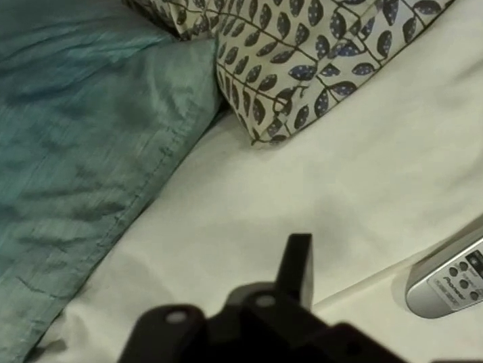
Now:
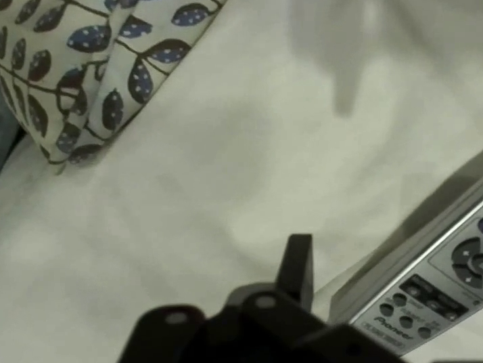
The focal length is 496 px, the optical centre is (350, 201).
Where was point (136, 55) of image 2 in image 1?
[324, 87]
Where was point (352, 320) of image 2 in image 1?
[424, 279]
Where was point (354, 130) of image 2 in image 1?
[452, 156]
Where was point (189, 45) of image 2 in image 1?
[357, 87]
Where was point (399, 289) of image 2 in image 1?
[464, 258]
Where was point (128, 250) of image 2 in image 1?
[283, 209]
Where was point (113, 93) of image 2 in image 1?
[305, 106]
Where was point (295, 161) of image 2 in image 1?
[409, 169]
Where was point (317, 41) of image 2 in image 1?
[440, 98]
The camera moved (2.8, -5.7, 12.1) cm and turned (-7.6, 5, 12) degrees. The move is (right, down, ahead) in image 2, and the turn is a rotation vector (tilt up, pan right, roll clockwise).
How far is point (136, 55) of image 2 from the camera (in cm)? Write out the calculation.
Same point in image 1: (324, 87)
Lens distortion: small
Corrected for the turn = (324, 87) rotated by (7.6, -5, -12) degrees = (247, 27)
Parallax in x = 247 − 136 = 111 px
Pixels from centre = 247 − 350 = -103 px
Depth = (focal length × move right − pixels from centre × move ahead) ÷ parallax = (496 × 2.8 − (-103) × 12.1) ÷ 111 = (1388.8 − (-1246.3)) ÷ 111 = 2635.1 ÷ 111 = 23.7 cm
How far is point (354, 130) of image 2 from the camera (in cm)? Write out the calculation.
Same point in image 1: (452, 156)
Lens distortion: small
Corrected for the turn = (452, 156) rotated by (7.6, -5, -12) degrees = (391, 74)
Parallax in y = 74 − 130 = -56 px
Pixels from centre = 74 − 201 = -127 px
Depth = (focal length × move down − pixels from centre × move ahead) ÷ parallax = (496 × (-5.7) − (-127) × 12.1) ÷ (-56) = (-2827.2 − (-1536.7)) ÷ (-56) = -1290.5 ÷ (-56) = 23.0 cm
